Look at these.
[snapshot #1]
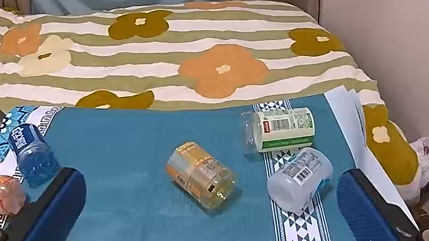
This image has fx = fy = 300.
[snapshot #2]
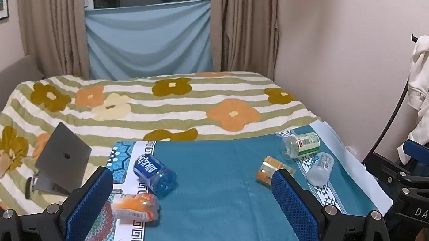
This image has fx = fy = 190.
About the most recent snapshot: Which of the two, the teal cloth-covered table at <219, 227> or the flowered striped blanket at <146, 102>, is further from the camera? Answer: Depth comparison of the teal cloth-covered table at <219, 227> and the flowered striped blanket at <146, 102>: the farther is the flowered striped blanket.
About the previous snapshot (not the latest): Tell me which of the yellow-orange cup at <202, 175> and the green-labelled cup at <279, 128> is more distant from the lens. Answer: Seen from the camera, of the yellow-orange cup at <202, 175> and the green-labelled cup at <279, 128> the further one is the green-labelled cup.
